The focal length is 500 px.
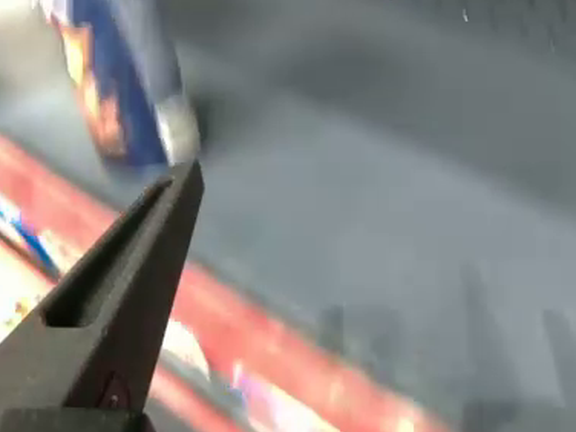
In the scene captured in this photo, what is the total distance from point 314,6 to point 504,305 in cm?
34.0

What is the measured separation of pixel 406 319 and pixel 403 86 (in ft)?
0.670

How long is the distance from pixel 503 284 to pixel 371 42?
0.253 m

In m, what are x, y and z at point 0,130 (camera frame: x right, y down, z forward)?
(-0.200, -0.061, 0.383)

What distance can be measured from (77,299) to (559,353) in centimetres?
22.9

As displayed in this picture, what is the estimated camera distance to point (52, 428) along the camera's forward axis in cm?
6.6

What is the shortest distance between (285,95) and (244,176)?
90mm

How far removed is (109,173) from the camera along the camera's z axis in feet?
1.131

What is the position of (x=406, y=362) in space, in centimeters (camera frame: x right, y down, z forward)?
(5.9, 7.2, 24.3)

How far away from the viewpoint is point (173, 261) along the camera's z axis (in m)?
0.109

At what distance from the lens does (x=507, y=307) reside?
254 millimetres

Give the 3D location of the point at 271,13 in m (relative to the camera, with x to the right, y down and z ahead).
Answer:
(-0.014, -0.191, 0.469)

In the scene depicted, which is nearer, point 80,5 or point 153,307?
point 153,307

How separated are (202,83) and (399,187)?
188mm

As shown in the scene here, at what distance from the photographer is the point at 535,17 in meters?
0.357

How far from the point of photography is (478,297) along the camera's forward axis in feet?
0.853

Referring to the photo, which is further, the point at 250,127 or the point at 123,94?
the point at 250,127

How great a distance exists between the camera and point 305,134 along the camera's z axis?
361 mm

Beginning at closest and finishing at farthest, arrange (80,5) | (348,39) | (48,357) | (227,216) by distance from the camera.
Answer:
1. (48,357)
2. (80,5)
3. (227,216)
4. (348,39)

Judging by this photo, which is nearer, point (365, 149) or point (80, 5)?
point (80, 5)

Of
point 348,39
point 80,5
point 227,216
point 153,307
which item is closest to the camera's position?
point 153,307

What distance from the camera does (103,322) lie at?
0.082m

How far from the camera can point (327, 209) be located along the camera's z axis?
1.025 feet
